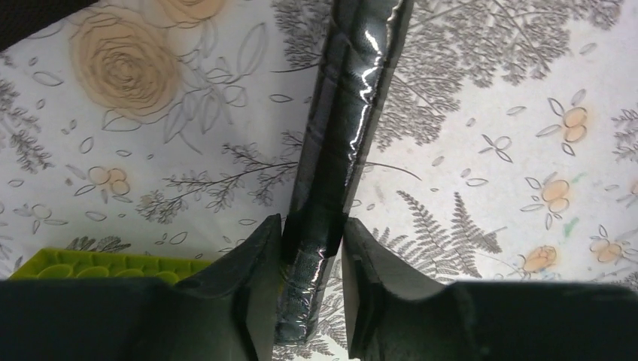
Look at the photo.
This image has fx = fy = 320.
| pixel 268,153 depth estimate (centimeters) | 14 |
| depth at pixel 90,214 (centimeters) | 15 |
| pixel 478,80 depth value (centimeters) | 13 |
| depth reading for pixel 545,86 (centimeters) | 13 |
